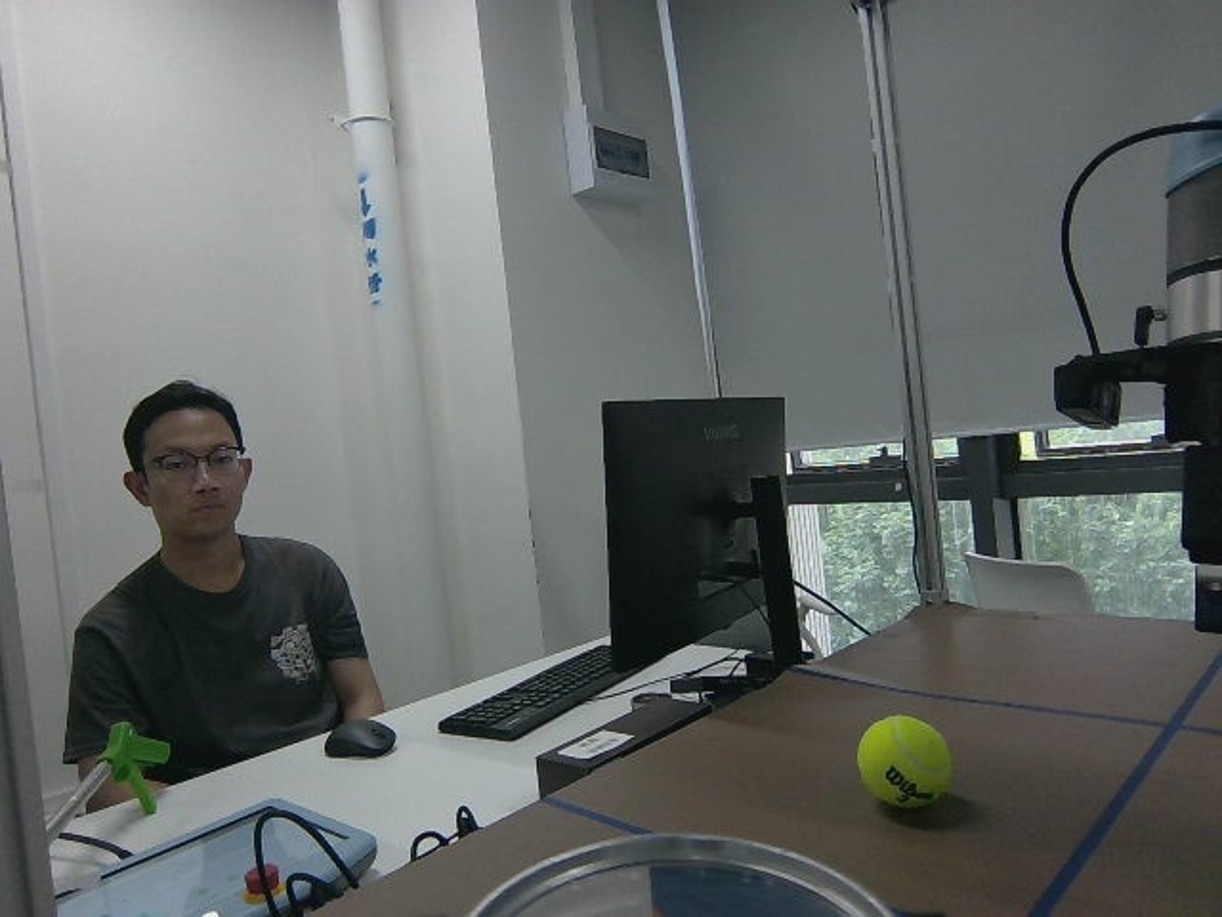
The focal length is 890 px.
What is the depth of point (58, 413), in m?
2.22
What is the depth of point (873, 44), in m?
1.30
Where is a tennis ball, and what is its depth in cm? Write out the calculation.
Position in the image: (902, 749)
Edges: (858, 761), (949, 761)
Apparent size = 949 - 858 = 91 px
True size ≈ 6.7 cm
Distance = focal length × true size / apparent size = 890 × 6.7 / 91 = 65.5 cm
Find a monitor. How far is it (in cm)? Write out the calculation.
Position in the image: (697, 543)
Edges: (696, 400), (705, 637)
Apparent size = √((705 - 696)² + (637 - 400)²) = 237 px
True size ≈ 31.6 cm
Distance = focal length × true size / apparent size = 890 × 31.6 / 237 = 118.7 cm
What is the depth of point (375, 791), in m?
1.09
